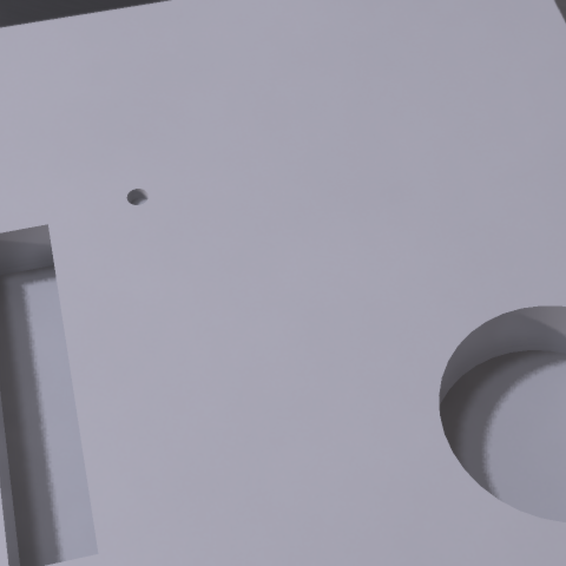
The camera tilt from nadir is 35 degrees.
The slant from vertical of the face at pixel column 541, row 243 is 90 degrees.
